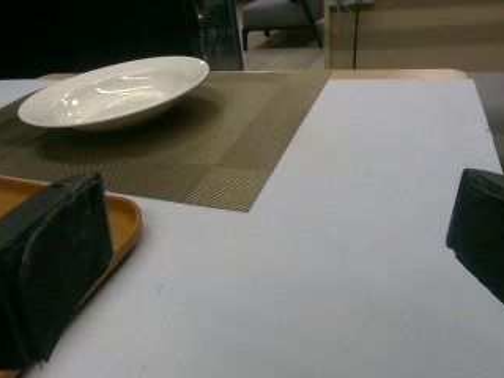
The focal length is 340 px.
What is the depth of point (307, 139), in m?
0.30
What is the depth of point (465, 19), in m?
1.26
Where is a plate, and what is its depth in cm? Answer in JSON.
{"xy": [112, 98], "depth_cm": 44.3}
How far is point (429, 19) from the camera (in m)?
1.30
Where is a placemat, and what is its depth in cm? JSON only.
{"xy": [197, 158], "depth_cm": 30.1}
